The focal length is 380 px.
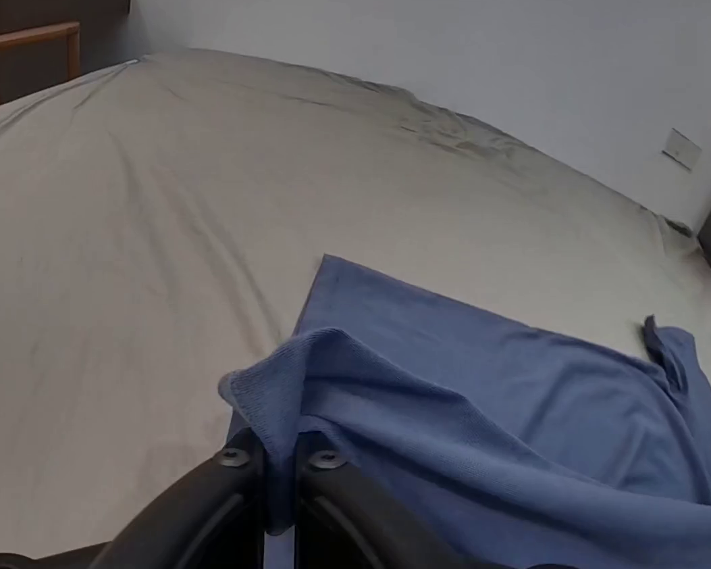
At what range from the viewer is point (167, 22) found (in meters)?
1.01

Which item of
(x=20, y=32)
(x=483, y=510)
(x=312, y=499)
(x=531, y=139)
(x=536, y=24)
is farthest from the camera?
(x=531, y=139)

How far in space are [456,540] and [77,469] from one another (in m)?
0.24

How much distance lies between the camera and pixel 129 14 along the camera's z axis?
985mm

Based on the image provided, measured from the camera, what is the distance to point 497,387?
32.5cm

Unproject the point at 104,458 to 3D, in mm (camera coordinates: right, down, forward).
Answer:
(-144, 108, 182)

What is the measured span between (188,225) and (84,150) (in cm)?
23.8

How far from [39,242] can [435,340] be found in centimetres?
38.5

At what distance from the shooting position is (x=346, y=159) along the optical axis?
0.59 m

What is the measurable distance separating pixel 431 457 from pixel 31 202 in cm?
45.8

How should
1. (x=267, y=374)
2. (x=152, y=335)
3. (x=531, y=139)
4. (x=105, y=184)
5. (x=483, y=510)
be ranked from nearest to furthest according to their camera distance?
(x=267, y=374) < (x=483, y=510) < (x=152, y=335) < (x=105, y=184) < (x=531, y=139)

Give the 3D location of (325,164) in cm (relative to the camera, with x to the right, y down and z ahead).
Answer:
(-4.2, -17.9, 55.6)

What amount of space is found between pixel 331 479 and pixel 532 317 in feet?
1.31

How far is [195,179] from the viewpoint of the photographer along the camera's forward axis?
0.43 meters

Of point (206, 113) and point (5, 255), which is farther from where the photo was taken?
point (206, 113)

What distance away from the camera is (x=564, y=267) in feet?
1.79

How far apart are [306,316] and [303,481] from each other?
0.24 meters

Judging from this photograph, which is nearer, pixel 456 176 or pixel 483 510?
pixel 483 510

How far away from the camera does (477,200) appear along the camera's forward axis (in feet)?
2.05

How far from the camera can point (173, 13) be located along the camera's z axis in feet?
3.24

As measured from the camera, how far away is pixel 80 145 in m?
0.42

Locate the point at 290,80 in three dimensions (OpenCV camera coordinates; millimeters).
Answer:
(-157, -544, 917)

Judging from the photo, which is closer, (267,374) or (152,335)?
(267,374)
